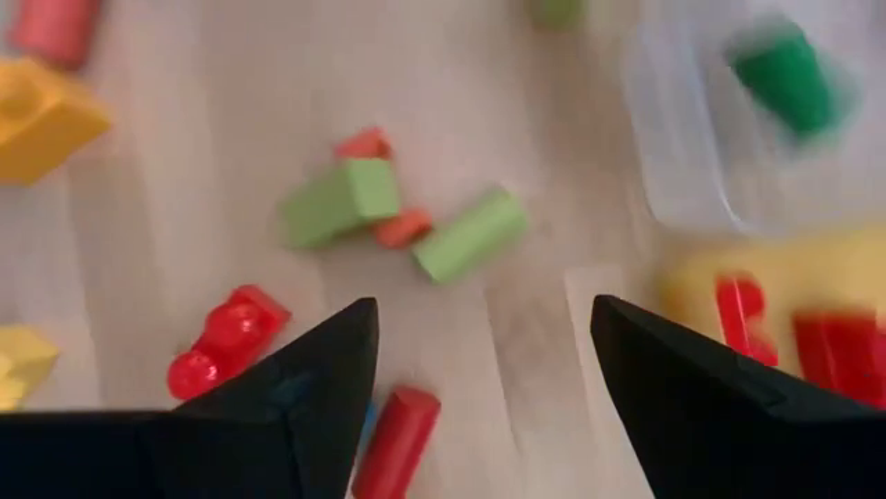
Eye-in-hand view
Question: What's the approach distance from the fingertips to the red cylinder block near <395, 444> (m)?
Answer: about 0.09 m

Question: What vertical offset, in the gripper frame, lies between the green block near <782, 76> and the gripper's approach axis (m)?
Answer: up by 0.06 m

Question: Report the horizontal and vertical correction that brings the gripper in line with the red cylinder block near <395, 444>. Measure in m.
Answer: left by 0.04 m, then down by 0.12 m

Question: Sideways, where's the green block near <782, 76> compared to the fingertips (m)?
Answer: right by 0.15 m

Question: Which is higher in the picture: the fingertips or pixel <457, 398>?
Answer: the fingertips

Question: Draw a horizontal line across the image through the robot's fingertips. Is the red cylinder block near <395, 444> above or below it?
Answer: below

